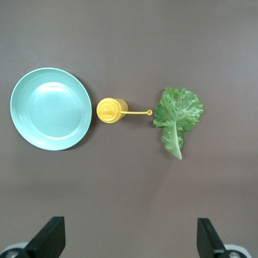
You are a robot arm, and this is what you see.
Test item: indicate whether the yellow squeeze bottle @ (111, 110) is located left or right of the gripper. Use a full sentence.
Relative to the end effector, the yellow squeeze bottle @ (111, 110) falls on the left.
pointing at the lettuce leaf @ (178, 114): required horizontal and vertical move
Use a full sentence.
Getting the TCP in line with the lettuce leaf @ (178, 114) takes 88 millimeters to the right and 80 millimeters up.
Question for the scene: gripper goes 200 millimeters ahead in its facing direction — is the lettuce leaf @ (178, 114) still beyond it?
yep
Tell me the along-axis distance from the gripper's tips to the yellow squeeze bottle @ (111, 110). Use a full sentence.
Projected onto the approach axis, the distance from the fingertips to the yellow squeeze bottle @ (111, 110) comes to 267 millimeters.
